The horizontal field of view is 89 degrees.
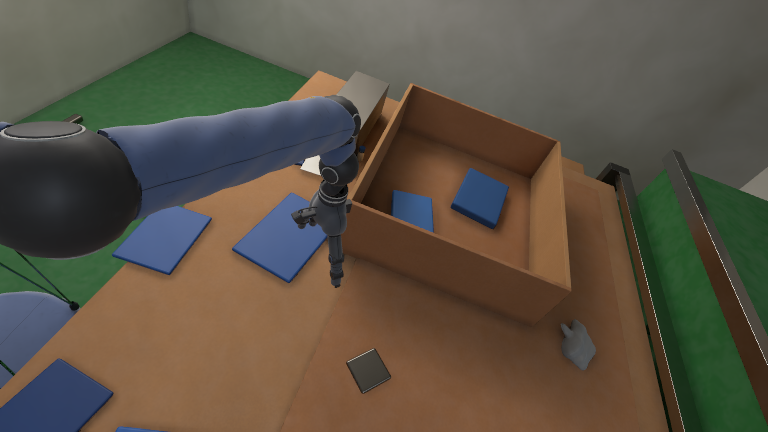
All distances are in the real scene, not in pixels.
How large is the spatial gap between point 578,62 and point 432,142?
157.6 centimetres

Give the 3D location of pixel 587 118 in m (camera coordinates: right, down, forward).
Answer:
(1.485, -0.711, 2.867)

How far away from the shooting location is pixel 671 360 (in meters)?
1.210

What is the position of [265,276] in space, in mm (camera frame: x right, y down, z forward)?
(-334, 171, 1108)

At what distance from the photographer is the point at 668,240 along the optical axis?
1.578 meters

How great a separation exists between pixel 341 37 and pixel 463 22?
36.09 inches

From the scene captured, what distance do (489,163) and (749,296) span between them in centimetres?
98.7

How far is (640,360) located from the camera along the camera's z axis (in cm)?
124.3

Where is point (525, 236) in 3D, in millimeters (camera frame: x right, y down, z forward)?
(534, 77, 1484)

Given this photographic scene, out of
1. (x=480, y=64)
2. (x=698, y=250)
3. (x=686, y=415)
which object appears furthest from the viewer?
(x=480, y=64)

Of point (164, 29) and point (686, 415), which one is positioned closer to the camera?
point (686, 415)

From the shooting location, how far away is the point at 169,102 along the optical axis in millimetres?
2642

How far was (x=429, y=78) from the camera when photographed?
2.999 meters

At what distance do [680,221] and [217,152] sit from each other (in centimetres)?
176.1

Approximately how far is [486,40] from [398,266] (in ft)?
7.026

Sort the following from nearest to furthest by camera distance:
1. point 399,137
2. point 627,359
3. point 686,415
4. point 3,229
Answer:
1. point 3,229
2. point 686,415
3. point 627,359
4. point 399,137

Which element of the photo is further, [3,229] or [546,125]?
[546,125]

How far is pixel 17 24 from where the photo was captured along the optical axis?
201.9cm

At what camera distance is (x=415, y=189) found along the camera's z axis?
150.5 cm

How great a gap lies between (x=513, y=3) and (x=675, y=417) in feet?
7.848

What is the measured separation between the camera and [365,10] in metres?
2.801

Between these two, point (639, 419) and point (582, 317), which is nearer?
point (639, 419)

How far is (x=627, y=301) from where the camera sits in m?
1.404
